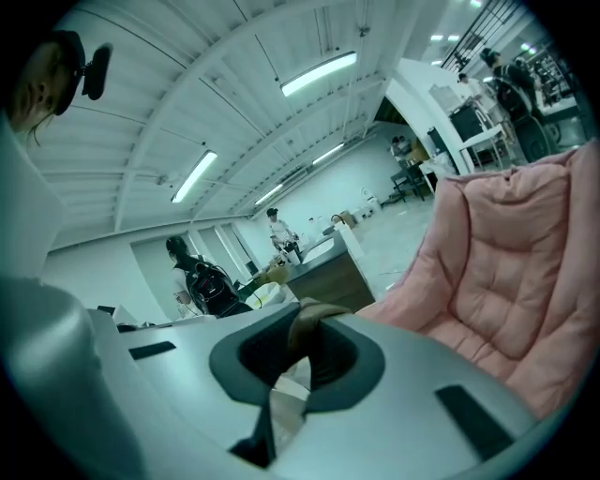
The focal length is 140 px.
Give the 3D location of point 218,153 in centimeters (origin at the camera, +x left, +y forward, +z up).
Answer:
(148.5, 211.6, 150.4)

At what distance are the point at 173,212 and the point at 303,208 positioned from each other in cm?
378.2

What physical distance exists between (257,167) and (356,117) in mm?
3256

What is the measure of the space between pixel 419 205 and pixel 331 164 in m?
2.999

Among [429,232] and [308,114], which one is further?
[308,114]

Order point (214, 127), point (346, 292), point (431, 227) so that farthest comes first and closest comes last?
point (214, 127) > point (346, 292) > point (431, 227)

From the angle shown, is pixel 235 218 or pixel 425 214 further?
pixel 235 218

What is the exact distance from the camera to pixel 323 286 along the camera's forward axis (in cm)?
89.0

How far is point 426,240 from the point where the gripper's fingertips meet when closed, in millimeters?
624

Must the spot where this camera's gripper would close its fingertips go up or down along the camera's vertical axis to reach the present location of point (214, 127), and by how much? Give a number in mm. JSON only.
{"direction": "up", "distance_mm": 1636}

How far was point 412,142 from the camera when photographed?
252.5 cm

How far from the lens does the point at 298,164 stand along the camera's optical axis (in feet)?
13.391

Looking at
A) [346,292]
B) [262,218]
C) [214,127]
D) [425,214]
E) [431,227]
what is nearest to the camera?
[431,227]

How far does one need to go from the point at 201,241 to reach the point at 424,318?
14.494 ft

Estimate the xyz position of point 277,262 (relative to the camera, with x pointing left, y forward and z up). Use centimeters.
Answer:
(67.7, 383.5, -69.6)

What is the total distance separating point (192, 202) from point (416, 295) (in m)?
4.135

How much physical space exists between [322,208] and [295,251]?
3783 mm

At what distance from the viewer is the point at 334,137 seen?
12.117 feet

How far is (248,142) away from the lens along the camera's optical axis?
2333mm

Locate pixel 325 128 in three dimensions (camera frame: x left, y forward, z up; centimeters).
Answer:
(-65.7, 327.2, 293.4)

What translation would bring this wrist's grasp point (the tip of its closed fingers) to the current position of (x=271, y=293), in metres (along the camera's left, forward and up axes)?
(0.585, 2.530, -1.070)

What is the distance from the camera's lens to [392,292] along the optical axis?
48.5 cm

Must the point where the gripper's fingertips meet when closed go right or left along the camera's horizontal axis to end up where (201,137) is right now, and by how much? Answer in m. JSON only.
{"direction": "left", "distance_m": 1.458}

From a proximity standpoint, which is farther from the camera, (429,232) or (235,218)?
(235,218)

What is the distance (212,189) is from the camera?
292.6 cm

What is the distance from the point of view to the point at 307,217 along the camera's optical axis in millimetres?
4841

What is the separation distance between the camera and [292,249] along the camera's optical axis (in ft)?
3.943
